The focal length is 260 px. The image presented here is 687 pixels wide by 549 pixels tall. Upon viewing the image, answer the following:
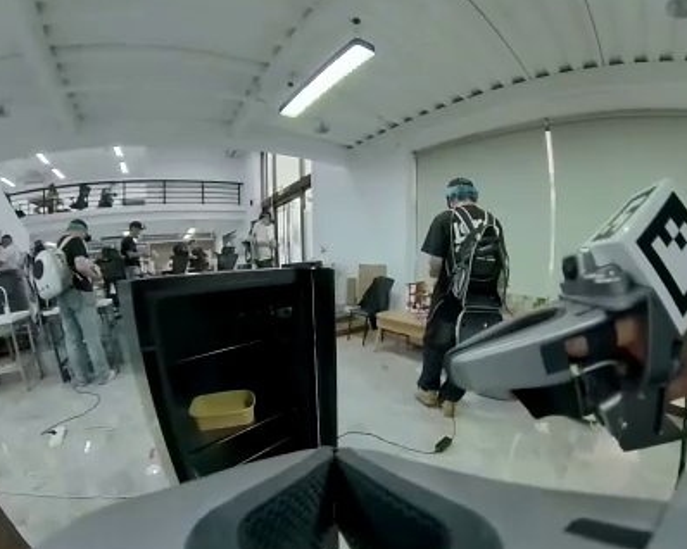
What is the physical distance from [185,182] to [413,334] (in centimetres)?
489.2

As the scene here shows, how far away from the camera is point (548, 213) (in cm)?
245.4

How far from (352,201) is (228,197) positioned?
8.619 ft

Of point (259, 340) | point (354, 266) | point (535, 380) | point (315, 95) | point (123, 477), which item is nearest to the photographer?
point (535, 380)

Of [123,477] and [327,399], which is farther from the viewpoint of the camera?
[123,477]

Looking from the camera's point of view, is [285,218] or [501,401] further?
[285,218]

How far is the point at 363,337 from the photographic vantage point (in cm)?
342.7

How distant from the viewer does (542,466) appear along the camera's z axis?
1044mm

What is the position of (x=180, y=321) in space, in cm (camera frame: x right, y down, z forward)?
(-33.3, 8.8, 46.8)

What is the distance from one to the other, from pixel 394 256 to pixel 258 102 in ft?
8.479

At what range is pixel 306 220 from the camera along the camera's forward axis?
524.9 centimetres

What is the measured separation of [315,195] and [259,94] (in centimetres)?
258.8

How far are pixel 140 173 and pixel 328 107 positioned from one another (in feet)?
12.011

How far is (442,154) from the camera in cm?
340.9

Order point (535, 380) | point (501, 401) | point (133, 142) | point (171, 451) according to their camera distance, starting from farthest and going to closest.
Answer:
point (133, 142)
point (501, 401)
point (171, 451)
point (535, 380)

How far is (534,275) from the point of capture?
258.7cm

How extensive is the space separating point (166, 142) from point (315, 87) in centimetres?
221.2

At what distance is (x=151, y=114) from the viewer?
2.453 metres

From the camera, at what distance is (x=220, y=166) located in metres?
4.945

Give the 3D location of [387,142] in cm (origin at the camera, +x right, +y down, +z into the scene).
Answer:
(66.7, -199.4, 382.9)

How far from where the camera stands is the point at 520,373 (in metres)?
0.127

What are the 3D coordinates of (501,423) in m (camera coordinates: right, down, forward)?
(1.146, 1.006, 1.512)

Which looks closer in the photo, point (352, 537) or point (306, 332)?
point (352, 537)
